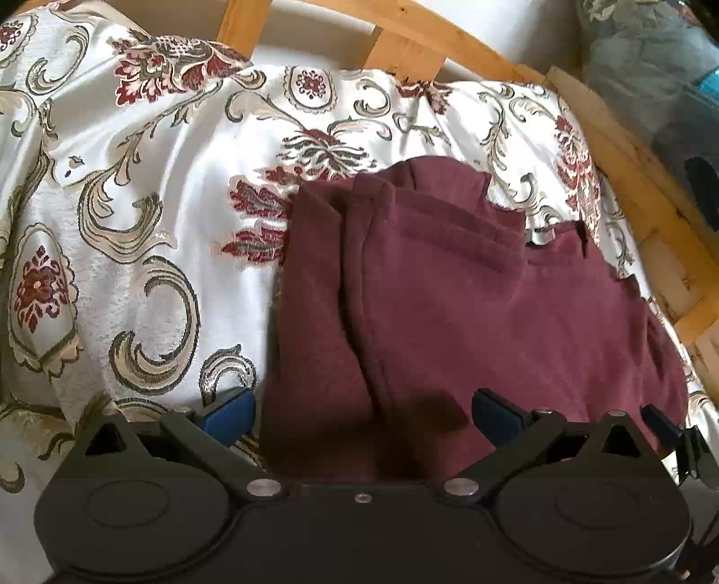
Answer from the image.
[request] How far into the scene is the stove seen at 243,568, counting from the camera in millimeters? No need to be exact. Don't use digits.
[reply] Not visible.
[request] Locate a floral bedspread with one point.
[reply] 134,179
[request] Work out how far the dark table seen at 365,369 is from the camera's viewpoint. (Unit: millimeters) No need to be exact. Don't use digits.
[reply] Not in view.
